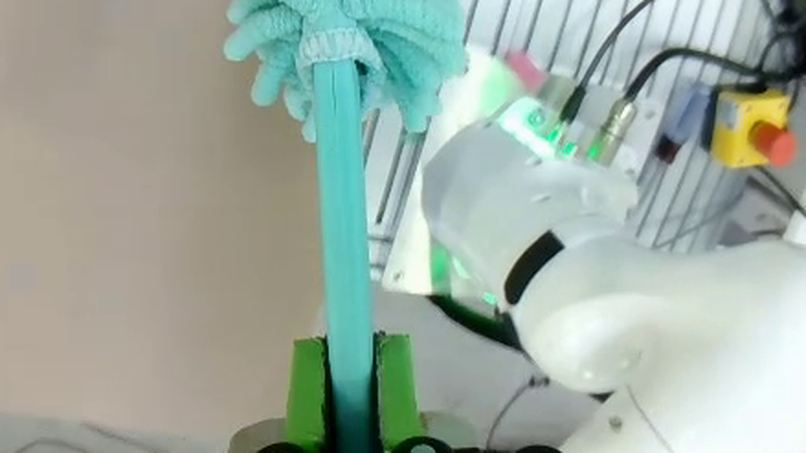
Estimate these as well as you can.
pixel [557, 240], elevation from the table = 0.054 meters
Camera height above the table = 0.395 meters
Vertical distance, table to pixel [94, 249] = 0.000 meters
